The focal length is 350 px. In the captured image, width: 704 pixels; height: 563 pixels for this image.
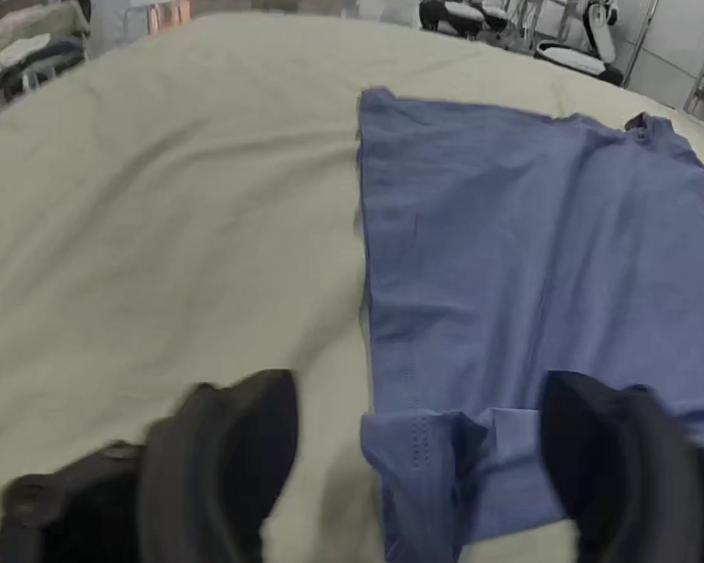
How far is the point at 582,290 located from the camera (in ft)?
0.667

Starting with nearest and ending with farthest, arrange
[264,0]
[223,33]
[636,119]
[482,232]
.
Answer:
[482,232], [636,119], [223,33], [264,0]

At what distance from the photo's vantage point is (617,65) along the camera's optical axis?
8.034ft

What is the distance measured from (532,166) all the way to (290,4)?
5651 millimetres

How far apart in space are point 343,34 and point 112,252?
0.728m

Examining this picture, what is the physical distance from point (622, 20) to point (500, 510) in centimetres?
439.7

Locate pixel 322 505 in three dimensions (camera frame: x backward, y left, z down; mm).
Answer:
(-125, 15, 90)

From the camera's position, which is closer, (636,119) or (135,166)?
(135,166)

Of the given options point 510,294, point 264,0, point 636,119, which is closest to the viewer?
point 510,294

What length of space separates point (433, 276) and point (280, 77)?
381mm

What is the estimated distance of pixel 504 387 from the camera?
0.161 meters

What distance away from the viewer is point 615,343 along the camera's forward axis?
0.176m

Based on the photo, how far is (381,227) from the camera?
0.749 ft

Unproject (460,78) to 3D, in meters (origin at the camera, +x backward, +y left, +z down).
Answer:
(-0.497, -0.174, -0.337)

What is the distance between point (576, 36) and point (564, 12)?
1.290 feet

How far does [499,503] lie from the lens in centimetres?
11.9

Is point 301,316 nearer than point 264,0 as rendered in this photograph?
Yes

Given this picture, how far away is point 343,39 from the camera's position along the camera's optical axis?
62.5 centimetres

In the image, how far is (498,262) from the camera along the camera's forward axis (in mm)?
215

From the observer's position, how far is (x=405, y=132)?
1.067ft

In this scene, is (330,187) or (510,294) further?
(330,187)

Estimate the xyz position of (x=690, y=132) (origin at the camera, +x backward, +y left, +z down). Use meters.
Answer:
(-0.577, -0.908, -0.371)

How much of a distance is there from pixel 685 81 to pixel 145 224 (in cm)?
341.1
